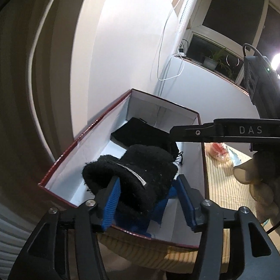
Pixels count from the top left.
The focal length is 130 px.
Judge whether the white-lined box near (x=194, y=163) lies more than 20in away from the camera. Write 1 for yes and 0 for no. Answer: 0
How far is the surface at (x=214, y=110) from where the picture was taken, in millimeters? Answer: Roughly 688mm
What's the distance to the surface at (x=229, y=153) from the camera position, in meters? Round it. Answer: Roughly 0.31m
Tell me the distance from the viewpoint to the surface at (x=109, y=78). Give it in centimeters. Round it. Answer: Roughly 21cm
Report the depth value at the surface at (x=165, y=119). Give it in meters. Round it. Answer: Roughly 0.36m
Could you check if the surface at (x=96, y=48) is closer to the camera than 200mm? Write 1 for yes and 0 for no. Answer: 1
